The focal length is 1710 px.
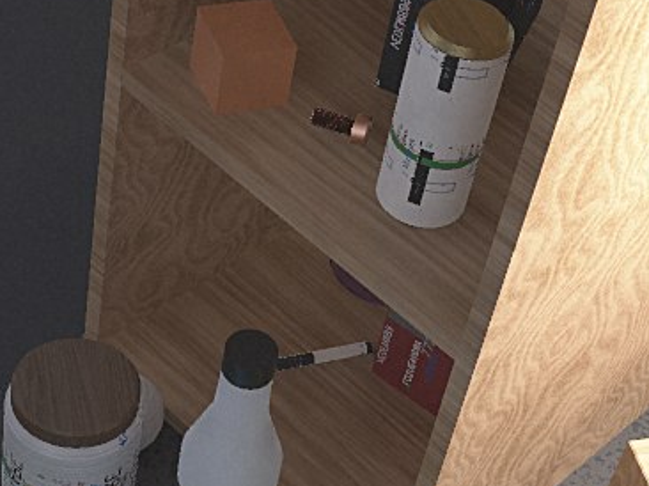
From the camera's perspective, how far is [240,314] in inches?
49.80

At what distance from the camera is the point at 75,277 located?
2.350 m

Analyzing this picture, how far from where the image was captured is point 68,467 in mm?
1009

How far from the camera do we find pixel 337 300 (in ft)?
4.233

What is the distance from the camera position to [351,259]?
966 mm

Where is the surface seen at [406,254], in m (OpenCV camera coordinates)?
(0.047, 0.007, 0.973)

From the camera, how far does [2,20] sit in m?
2.704

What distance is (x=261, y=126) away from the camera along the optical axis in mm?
1030

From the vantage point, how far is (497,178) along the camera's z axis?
1.031 meters
